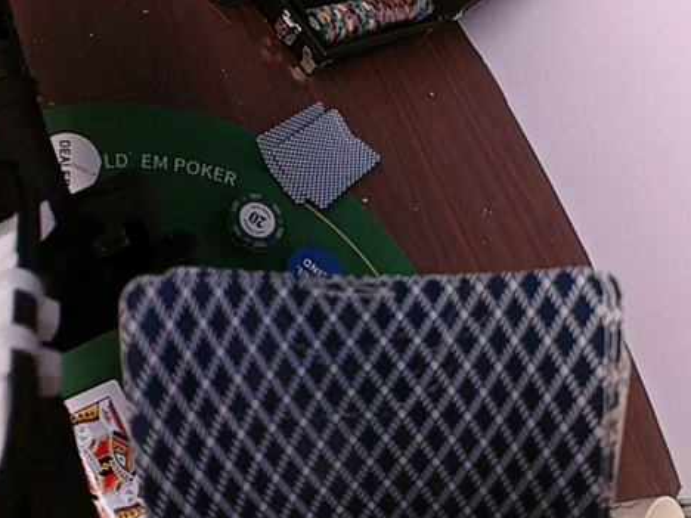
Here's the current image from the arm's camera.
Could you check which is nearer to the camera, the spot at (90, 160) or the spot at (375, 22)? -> spot at (90, 160)
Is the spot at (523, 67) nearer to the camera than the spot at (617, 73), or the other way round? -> spot at (617, 73)
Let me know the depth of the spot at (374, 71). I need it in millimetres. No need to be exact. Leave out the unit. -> 482
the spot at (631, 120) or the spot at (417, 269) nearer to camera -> spot at (417, 269)
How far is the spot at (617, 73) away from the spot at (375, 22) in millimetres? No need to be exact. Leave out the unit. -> 282
